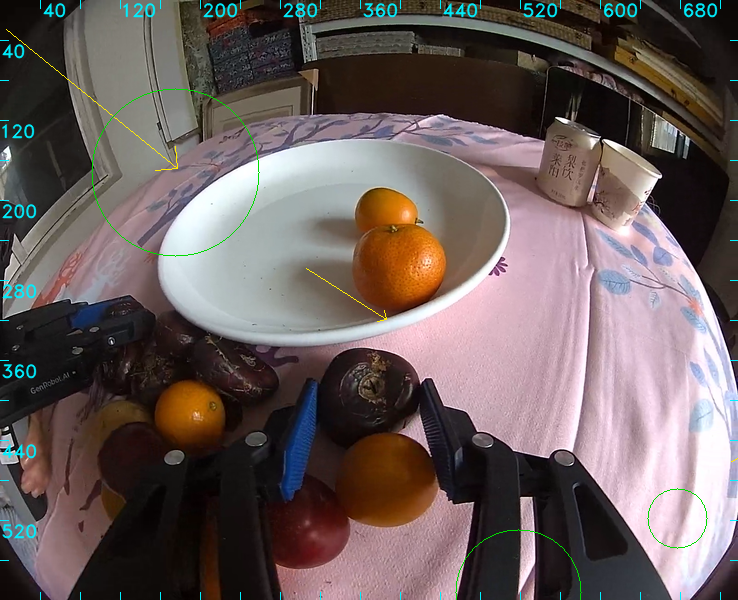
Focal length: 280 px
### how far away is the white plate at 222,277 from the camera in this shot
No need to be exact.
roughly 7 inches

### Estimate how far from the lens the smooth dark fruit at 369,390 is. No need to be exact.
roughly 4 inches

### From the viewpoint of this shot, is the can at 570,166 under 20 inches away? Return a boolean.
true

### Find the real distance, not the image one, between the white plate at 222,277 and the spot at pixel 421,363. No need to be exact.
roughly 6 inches

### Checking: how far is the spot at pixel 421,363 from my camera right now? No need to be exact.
roughly 6 inches

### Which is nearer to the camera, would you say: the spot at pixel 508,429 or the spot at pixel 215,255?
the spot at pixel 508,429

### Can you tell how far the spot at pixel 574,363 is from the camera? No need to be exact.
roughly 5 inches

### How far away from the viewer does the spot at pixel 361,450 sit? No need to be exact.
roughly 4 inches

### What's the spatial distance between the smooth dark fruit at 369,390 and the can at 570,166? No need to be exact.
roughly 11 inches

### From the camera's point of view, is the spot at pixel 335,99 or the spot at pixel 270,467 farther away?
the spot at pixel 335,99

